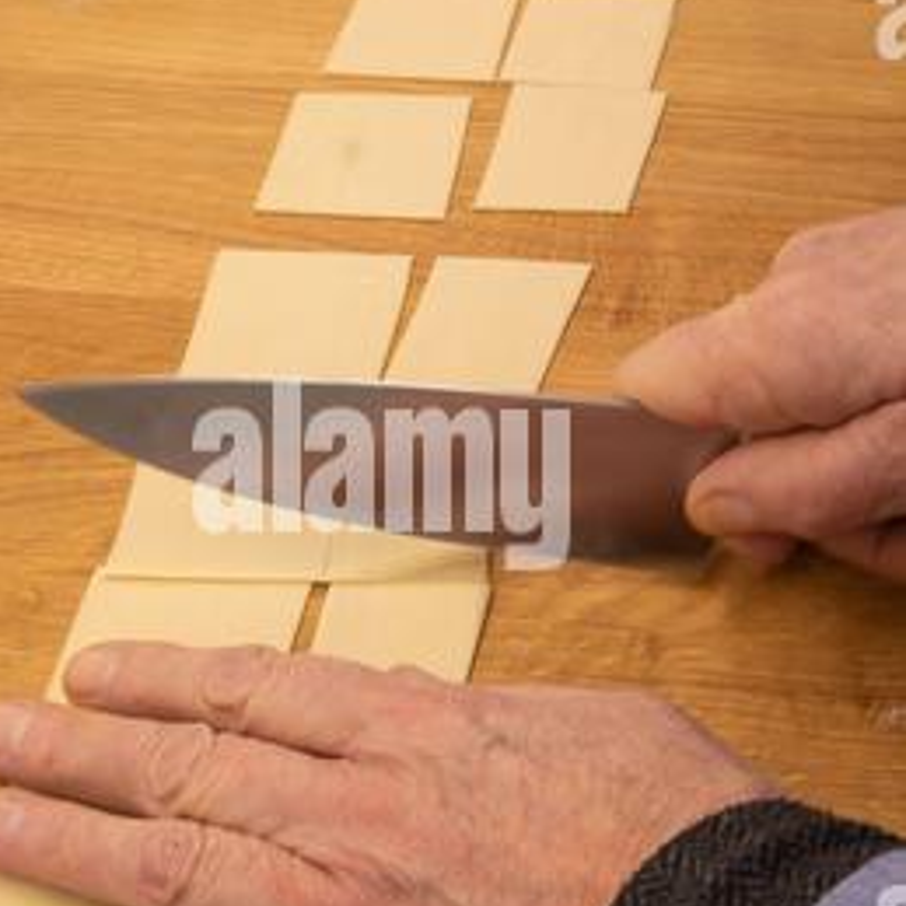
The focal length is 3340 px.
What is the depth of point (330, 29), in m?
1.01
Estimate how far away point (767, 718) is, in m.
0.80
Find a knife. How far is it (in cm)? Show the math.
Position in the image: (414, 456)
Edge pixels: (22, 393), (680, 491)
Span in the image = sqrt((680 - 22)^2 + (491 - 393)^2) = 665 px
Actual span ≈ 16.5 cm
Distance = focal length * actual span / span in the image = 3340 * 16.5 / 665 = 82.9 cm
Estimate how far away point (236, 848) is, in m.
0.75
